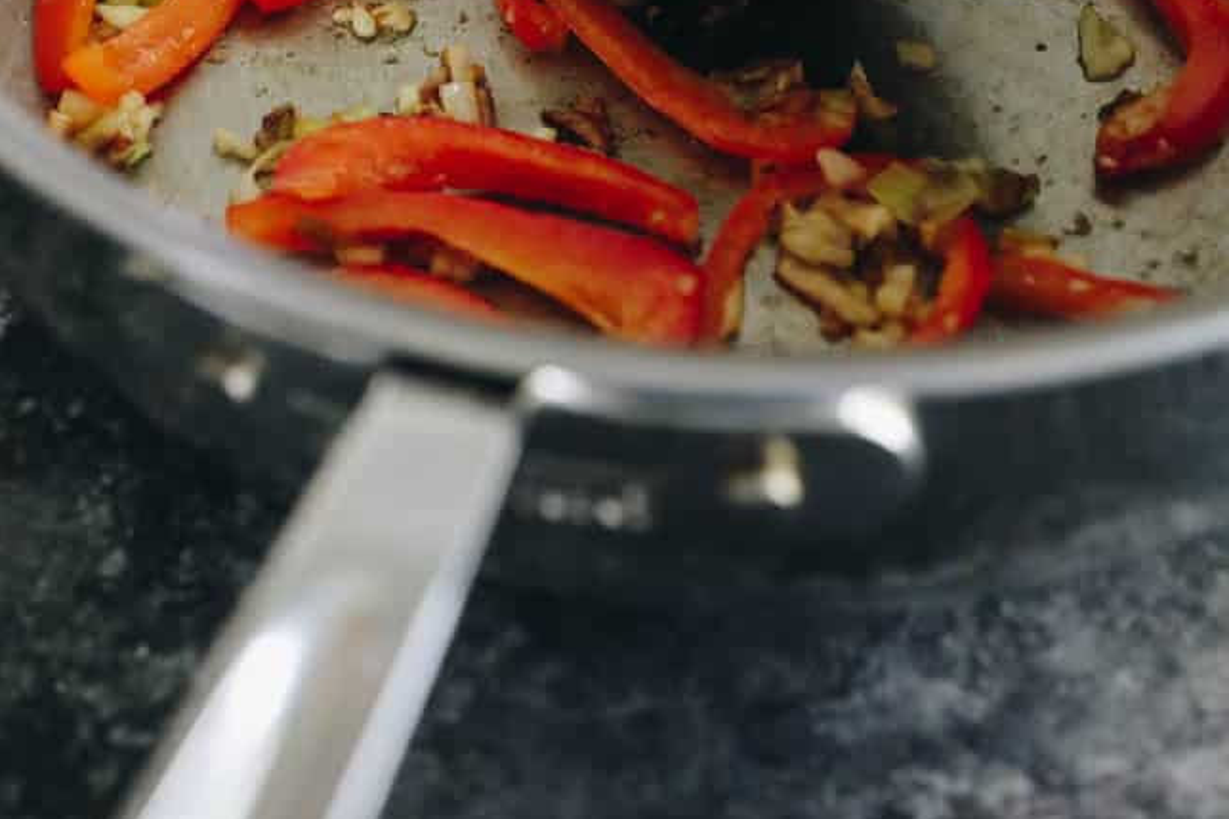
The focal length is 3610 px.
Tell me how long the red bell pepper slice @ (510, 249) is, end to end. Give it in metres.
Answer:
0.080 metres
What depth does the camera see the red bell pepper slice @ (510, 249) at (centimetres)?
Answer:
61.2 centimetres
